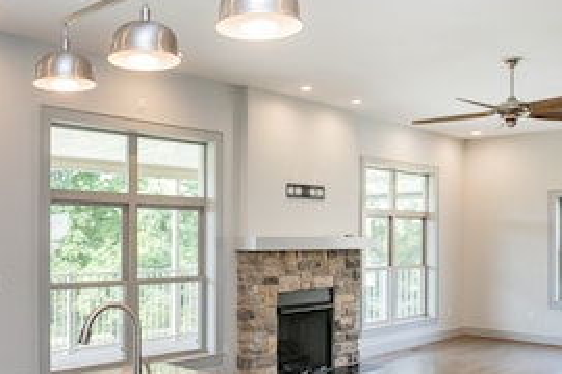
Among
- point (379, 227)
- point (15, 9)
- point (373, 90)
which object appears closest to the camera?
point (15, 9)

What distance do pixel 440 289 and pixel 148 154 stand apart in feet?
17.2

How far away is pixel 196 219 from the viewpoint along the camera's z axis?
6049 mm

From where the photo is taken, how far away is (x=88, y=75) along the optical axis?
8.14 feet

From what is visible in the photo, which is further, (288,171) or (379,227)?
(379,227)

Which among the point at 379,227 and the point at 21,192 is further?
the point at 379,227

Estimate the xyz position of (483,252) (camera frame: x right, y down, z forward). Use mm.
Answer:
(2888, 968, 9604)

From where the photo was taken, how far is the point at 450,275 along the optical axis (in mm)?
9461

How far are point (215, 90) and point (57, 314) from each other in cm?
255

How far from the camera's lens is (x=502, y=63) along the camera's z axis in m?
5.64

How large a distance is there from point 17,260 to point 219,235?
206cm

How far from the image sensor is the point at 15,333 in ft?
14.5

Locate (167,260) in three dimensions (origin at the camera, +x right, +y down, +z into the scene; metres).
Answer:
(-1.05, 0.68, 5.75)

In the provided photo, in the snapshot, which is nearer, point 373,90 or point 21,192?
point 21,192

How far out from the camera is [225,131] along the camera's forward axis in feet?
20.2

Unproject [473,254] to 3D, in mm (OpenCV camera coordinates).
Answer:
(2775, 1011, 9715)

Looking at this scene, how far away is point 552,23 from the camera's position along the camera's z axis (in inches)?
183

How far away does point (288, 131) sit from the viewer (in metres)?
6.83

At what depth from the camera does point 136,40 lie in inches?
81.0

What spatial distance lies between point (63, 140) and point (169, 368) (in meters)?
2.75

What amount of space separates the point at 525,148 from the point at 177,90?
18.3ft

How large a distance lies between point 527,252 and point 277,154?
4.41 m

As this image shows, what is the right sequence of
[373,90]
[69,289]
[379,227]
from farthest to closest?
[379,227] → [373,90] → [69,289]
